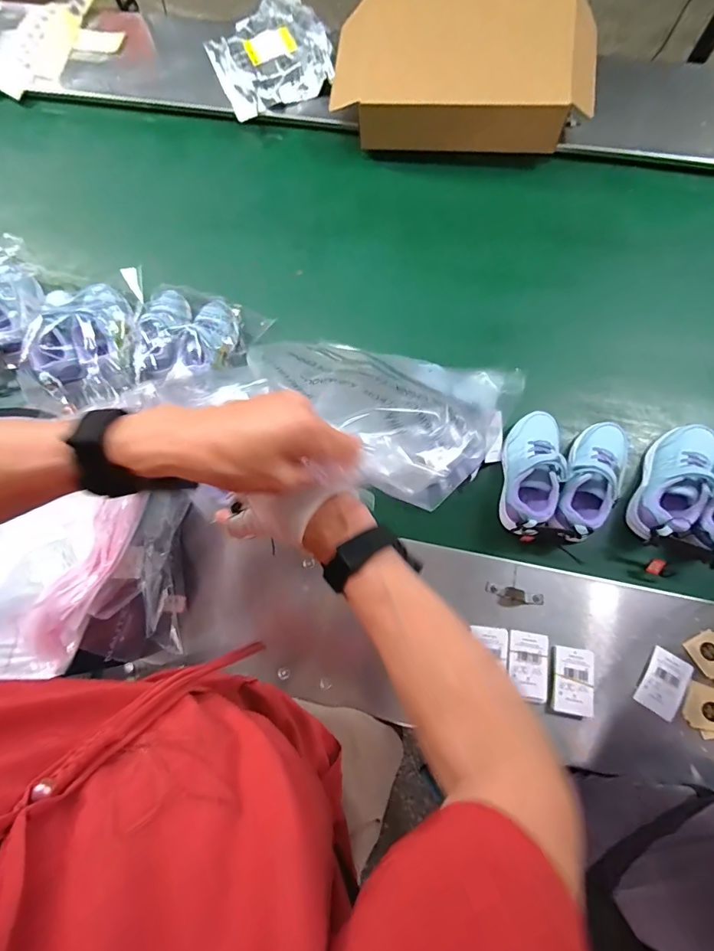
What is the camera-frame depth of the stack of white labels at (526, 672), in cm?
56.8
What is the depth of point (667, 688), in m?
0.555
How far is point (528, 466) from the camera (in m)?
0.589
